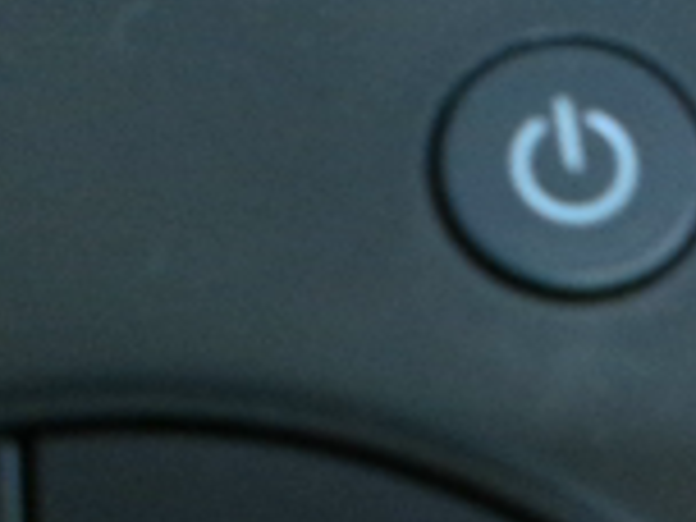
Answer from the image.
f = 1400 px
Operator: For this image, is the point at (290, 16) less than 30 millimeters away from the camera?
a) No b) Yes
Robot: a)
